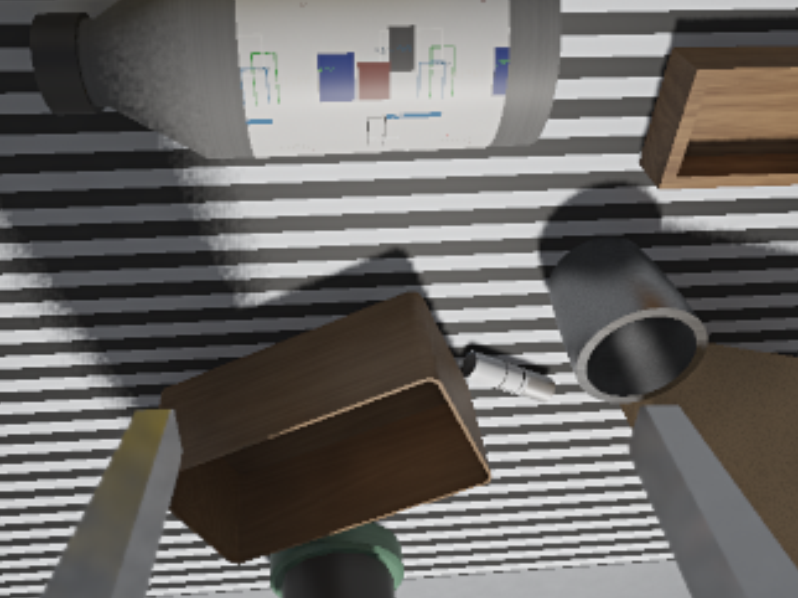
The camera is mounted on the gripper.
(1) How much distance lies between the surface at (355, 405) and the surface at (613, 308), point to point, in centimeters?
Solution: 11.3
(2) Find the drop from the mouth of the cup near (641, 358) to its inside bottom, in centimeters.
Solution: 5.2
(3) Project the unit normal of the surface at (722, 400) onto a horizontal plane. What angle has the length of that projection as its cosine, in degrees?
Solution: 0
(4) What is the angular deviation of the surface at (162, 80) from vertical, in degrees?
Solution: 59
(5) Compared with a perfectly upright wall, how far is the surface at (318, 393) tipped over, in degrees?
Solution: 0
